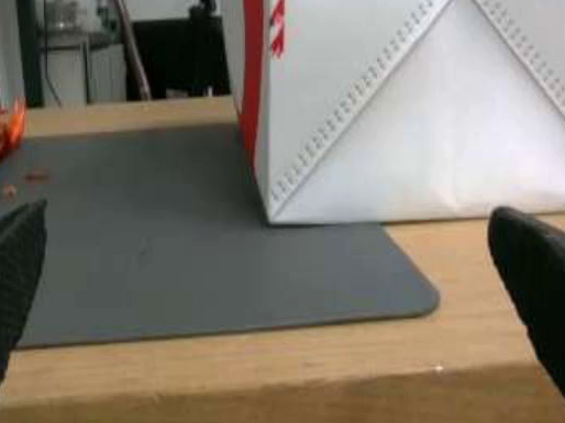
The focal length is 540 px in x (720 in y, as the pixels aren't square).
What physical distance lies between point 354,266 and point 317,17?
0.305 ft

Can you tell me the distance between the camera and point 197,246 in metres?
0.26

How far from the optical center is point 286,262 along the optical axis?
0.778ft

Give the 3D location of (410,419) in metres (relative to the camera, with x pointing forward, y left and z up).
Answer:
(0.164, -0.037, -0.046)

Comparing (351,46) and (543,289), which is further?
(351,46)

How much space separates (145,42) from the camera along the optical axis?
2.65m

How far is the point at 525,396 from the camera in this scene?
0.548ft

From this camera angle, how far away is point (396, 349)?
17.3cm

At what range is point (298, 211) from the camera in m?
0.28

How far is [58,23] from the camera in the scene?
5.697 feet

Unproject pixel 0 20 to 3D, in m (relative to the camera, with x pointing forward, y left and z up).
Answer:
(1.199, 0.677, 0.345)

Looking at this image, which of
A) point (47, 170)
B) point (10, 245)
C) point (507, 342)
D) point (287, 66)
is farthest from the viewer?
point (47, 170)

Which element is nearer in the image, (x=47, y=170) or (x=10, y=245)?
(x=10, y=245)

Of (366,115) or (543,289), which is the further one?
(366,115)

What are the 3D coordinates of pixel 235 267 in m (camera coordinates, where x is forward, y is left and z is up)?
(0.234, 0.021, -0.018)

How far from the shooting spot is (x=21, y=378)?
0.16 meters

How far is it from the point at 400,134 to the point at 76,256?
167 mm

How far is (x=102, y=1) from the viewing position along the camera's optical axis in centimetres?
251.7

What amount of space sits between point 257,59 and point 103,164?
195 mm

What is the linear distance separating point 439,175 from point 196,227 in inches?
5.01

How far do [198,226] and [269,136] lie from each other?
0.177 feet

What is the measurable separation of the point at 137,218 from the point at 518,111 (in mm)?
206

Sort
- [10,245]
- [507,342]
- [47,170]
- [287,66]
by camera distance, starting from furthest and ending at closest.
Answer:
1. [47,170]
2. [287,66]
3. [507,342]
4. [10,245]
